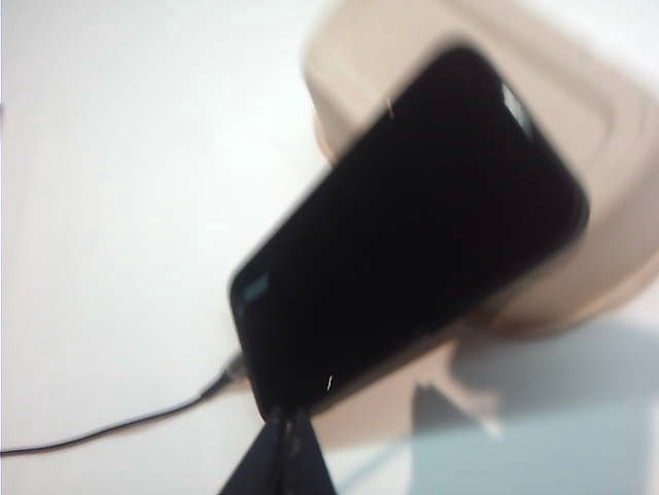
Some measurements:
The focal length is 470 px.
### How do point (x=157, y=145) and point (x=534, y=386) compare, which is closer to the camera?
point (x=534, y=386)

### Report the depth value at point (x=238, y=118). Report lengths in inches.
roughly 12.1 inches

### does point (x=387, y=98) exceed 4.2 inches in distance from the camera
yes

